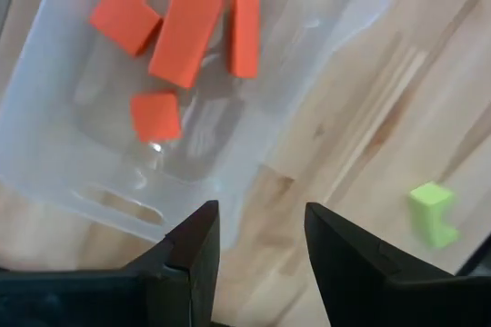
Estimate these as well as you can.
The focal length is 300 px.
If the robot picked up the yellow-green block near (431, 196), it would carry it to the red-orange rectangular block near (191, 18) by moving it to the left in the frame.
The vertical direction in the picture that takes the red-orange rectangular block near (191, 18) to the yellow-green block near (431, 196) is down.
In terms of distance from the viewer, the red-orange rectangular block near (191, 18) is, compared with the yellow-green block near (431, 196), closer.
